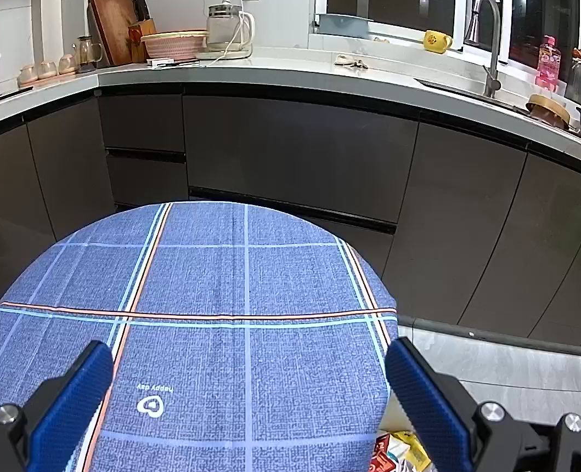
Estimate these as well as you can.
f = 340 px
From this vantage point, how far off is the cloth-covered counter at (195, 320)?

Roughly 393 millimetres.

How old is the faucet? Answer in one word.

Unknown

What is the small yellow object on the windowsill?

A yellow mug

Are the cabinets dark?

Yes, they're dark

